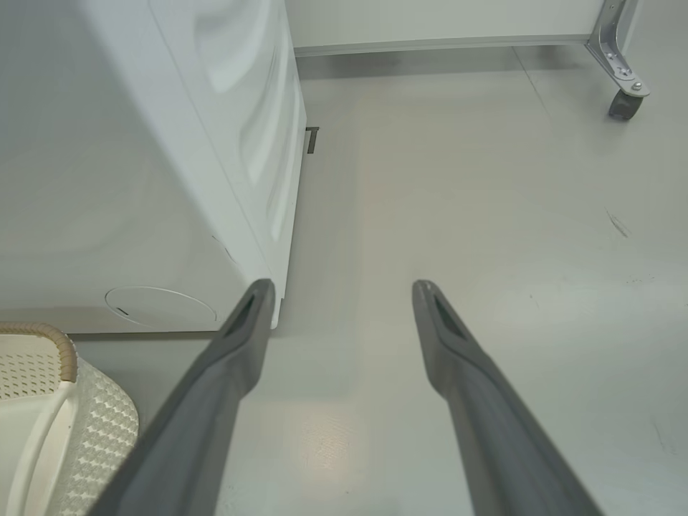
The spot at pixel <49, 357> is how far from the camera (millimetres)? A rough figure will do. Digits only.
309
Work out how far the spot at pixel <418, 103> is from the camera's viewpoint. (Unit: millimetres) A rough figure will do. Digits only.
669
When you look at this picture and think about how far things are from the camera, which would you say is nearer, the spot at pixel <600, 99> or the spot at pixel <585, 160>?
spot at pixel <585, 160>
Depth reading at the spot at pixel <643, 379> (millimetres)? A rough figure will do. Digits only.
356
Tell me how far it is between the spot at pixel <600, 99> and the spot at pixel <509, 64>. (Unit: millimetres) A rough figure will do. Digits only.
189
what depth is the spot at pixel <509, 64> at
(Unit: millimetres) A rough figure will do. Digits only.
732
